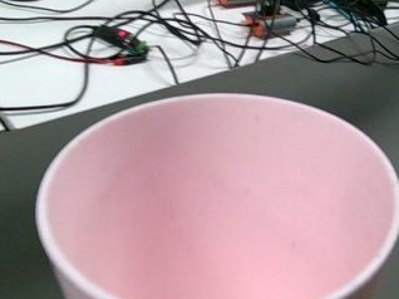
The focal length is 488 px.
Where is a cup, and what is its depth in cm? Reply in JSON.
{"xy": [222, 270], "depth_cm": 14.8}
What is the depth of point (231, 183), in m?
0.135
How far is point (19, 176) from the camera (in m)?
0.540
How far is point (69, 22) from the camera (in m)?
0.781
